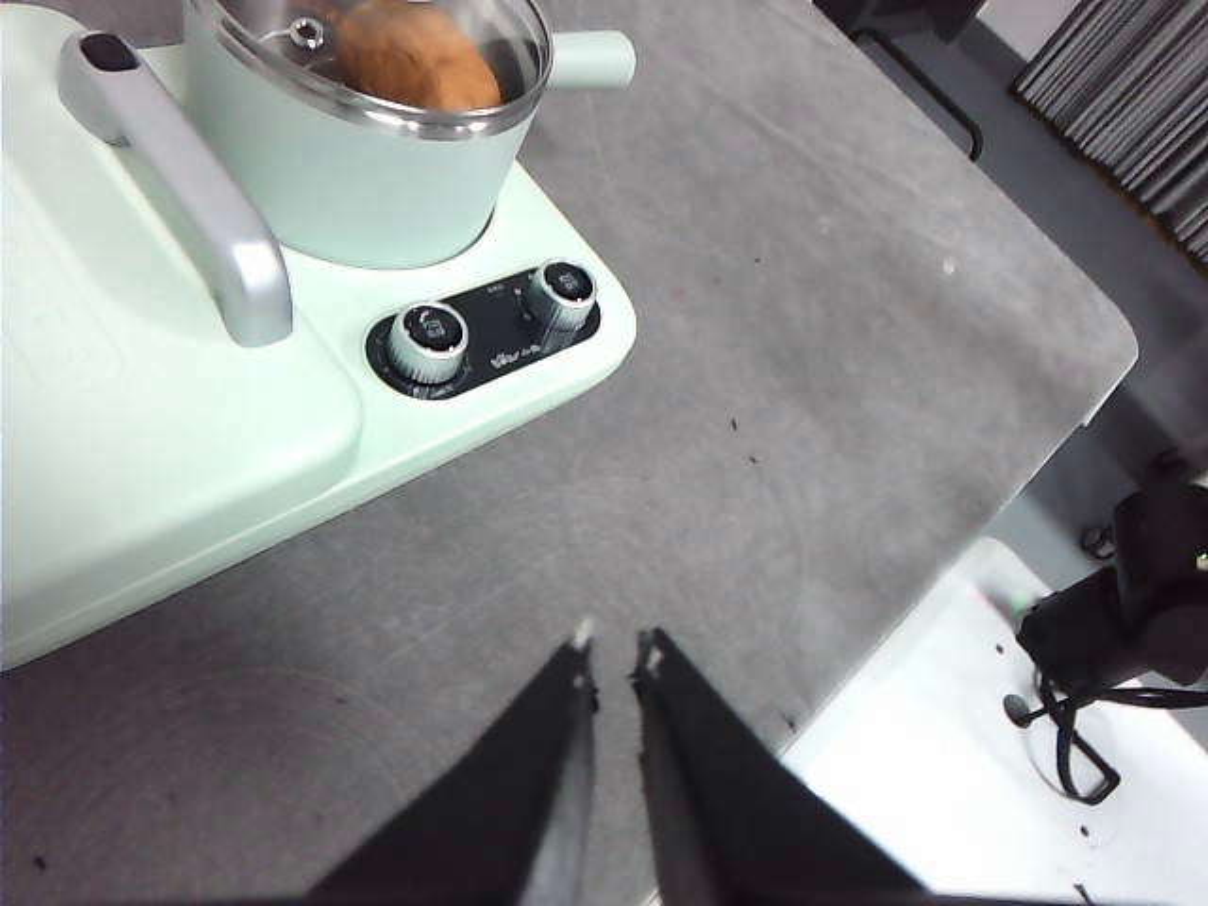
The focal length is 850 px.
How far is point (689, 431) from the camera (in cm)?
52.2
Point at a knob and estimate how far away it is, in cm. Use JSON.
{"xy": [429, 335], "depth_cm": 38.9}
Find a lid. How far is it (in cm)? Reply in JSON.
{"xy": [418, 67], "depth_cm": 37.3}
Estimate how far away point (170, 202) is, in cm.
34.3
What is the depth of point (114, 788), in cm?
31.1
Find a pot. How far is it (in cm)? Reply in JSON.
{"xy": [370, 121], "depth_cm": 34.2}
